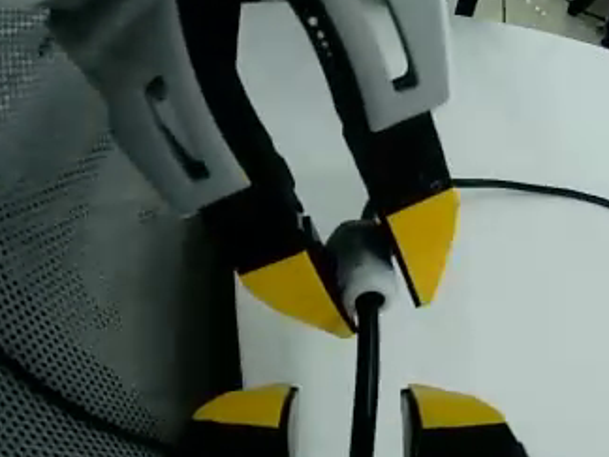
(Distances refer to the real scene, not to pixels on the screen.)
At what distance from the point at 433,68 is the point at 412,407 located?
8.3 cm

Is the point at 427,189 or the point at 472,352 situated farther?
the point at 472,352

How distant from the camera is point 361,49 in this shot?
0.075 meters

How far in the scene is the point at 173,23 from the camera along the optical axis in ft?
0.218

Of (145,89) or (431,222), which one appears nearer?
(145,89)

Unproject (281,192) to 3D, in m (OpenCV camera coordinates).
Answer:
(-0.006, -0.009, 0.097)

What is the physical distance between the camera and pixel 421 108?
8.3 cm

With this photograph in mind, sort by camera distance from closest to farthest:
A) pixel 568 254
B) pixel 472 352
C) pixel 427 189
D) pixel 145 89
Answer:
pixel 145 89 < pixel 427 189 < pixel 472 352 < pixel 568 254

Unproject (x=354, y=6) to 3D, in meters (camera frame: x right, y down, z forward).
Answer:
(0.009, -0.044, 0.069)

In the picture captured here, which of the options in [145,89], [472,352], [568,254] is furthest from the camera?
[568,254]

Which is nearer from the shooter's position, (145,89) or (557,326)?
(145,89)

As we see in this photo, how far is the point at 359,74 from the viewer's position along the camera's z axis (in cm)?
7.8

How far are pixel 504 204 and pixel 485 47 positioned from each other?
26.8cm

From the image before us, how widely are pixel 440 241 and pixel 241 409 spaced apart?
2.71 inches

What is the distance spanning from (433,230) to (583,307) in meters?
0.209

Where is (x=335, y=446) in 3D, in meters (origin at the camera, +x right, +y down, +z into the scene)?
(0.013, 0.109, 0.177)

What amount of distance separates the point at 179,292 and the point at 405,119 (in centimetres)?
17.8

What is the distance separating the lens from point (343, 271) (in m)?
0.115

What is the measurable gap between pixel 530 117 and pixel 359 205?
0.230 metres

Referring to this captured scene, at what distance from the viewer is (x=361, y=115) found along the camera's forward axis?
0.085 metres

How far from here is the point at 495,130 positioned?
0.325 m

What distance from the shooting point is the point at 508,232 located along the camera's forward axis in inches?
10.23

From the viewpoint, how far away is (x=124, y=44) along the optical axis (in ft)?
0.219
